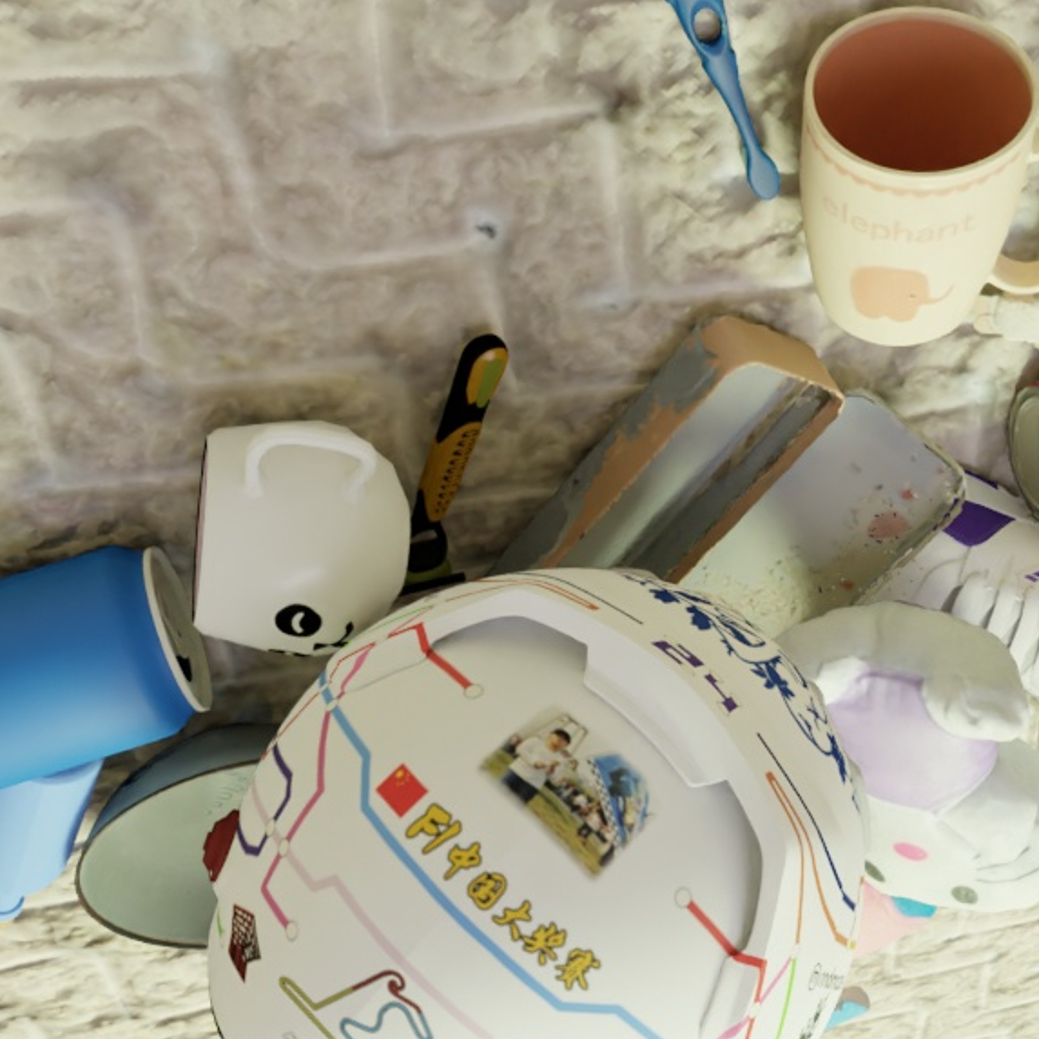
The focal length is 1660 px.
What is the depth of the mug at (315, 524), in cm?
62.2
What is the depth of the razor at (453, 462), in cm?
68.3
